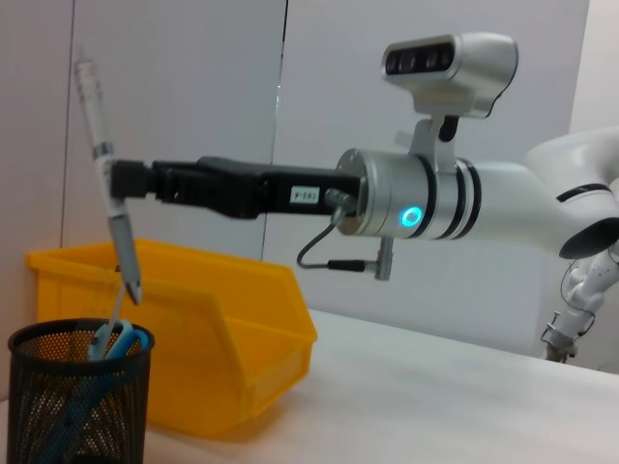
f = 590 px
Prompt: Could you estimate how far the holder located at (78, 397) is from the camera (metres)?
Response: Estimated at 0.326 m.

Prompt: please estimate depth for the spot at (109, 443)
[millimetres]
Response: I'd say 342 mm.

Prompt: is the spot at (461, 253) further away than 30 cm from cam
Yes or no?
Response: yes

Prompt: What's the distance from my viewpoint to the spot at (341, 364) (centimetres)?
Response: It's about 65.7 cm away.

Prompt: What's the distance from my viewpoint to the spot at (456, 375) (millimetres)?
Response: It's about 663 mm away.

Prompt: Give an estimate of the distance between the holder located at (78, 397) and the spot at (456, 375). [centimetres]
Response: It's about 45.3 cm.

